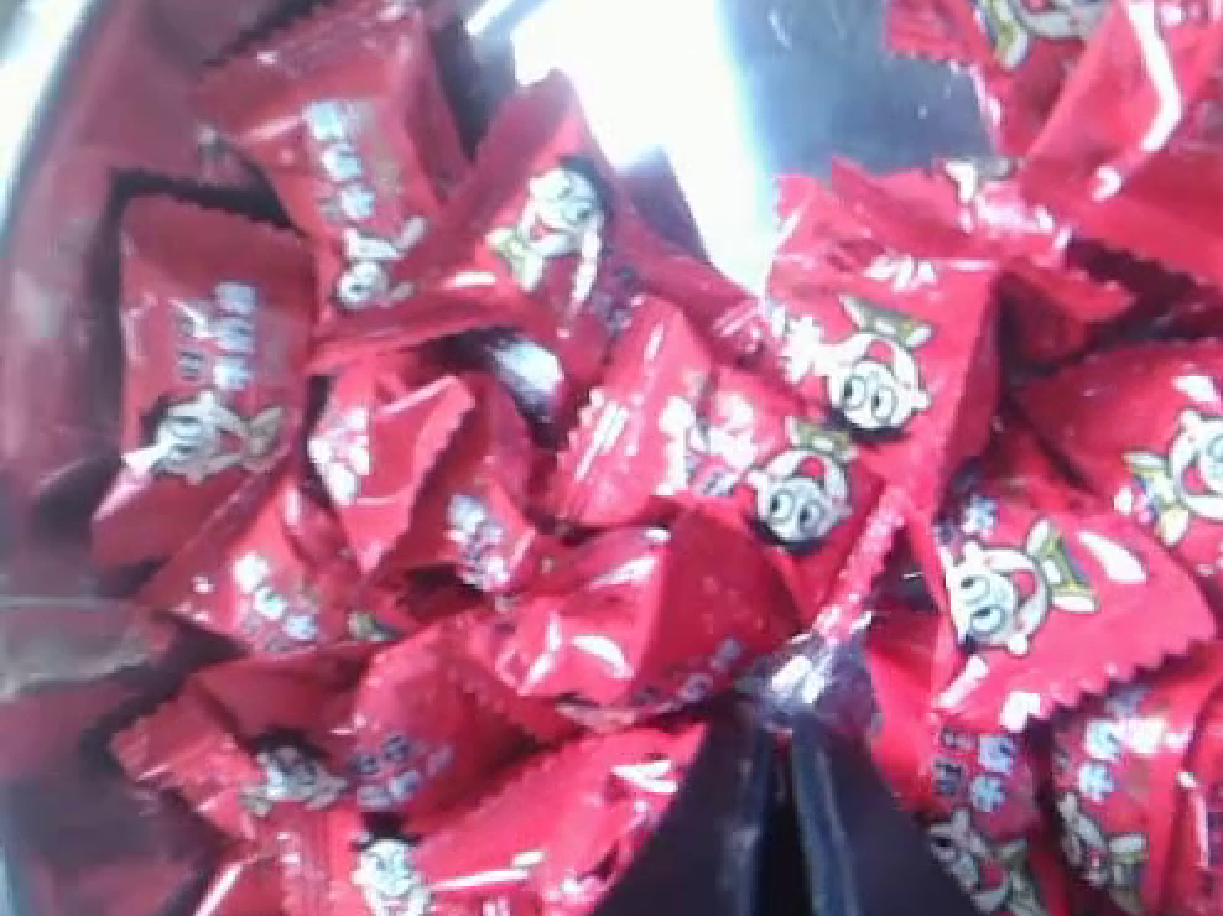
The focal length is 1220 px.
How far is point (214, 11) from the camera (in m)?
0.142
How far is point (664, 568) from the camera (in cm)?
13.6
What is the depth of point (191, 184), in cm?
15.1
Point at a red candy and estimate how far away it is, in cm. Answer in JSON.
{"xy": [216, 288], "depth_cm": 15.2}
